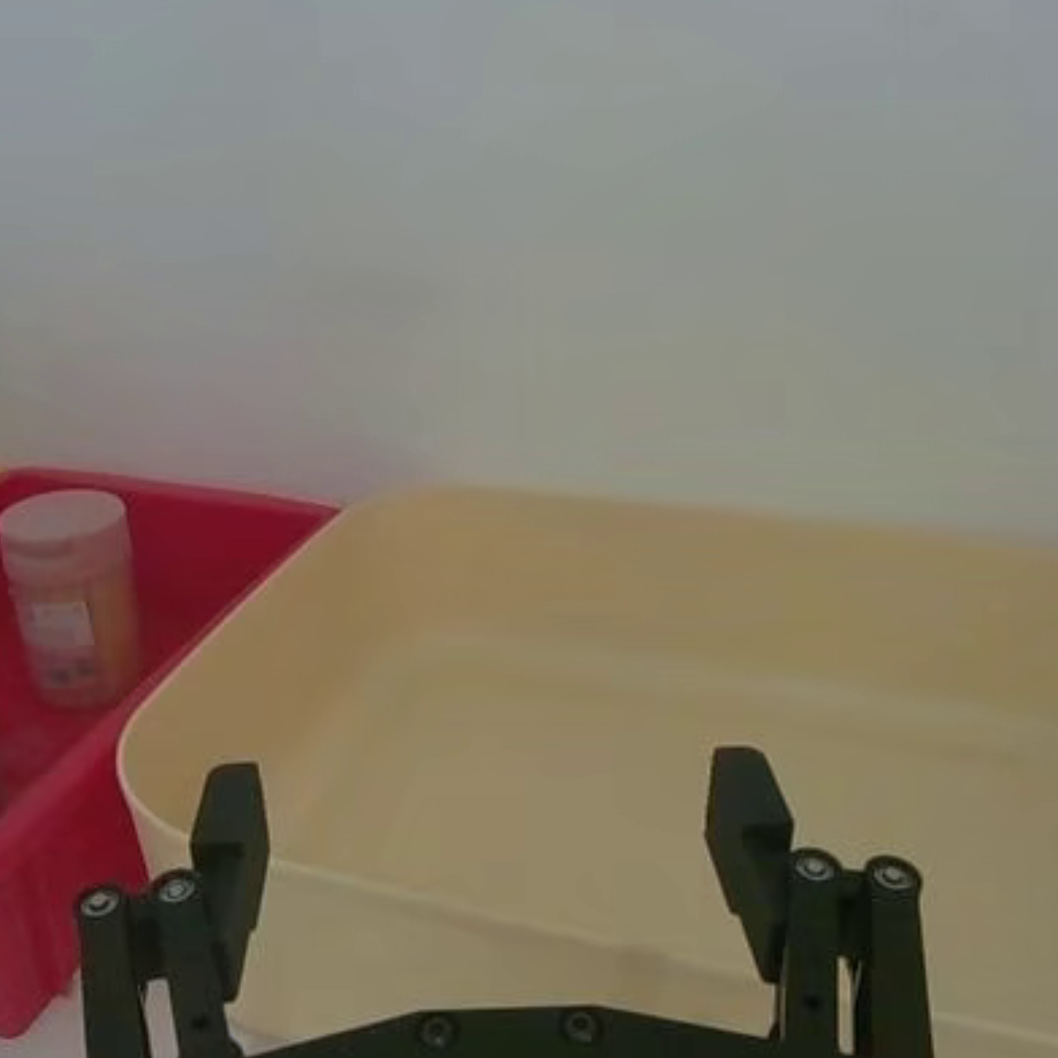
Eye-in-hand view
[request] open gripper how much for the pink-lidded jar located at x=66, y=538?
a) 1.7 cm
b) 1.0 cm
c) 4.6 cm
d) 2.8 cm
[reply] c
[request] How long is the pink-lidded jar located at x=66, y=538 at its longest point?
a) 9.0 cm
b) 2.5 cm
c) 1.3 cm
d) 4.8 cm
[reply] a
